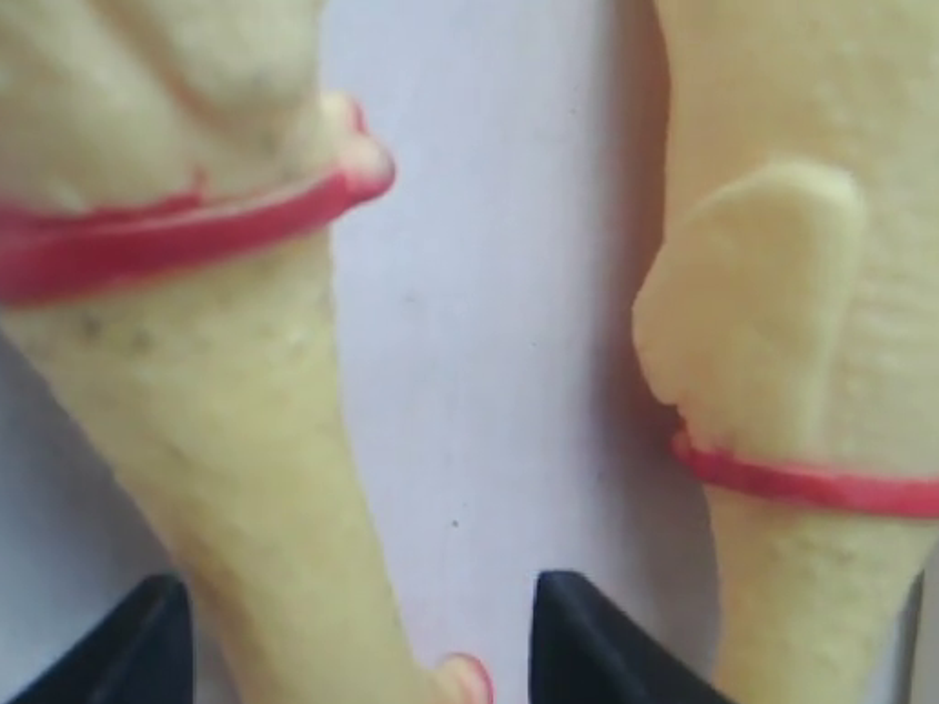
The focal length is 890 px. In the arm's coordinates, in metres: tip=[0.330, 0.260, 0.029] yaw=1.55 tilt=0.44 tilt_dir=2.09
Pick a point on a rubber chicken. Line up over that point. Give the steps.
Rubber chicken: pixel (792, 310)
Where the gripper would land: (347, 624)
Offset right in the picture ≈ 0.077 m
Offset up in the picture ≈ 0.044 m
Picture right, in the arm's axes = (cos(yaw), sin(yaw)) = (cos(1.55), sin(1.55)) = (0.021, 1.000)
Picture up, in the arm's axes = (-sin(yaw), cos(yaw)) = (-1.000, 0.021)
Move = offset right · picture right + offset up · picture up = 0.077 · (0.021, 1.000) + 0.044 · (-1.000, 0.021) = (-0.042, 0.078) m
New position = tip + move = (0.330, 0.260) + (-0.042, 0.078) = (0.288, 0.338) m
Length of the move = √((-0.042)² + 0.078²) = 0.089 m
Lined up to begin with (within 0.02 m)? 0.089 ≥ 0.02, so no
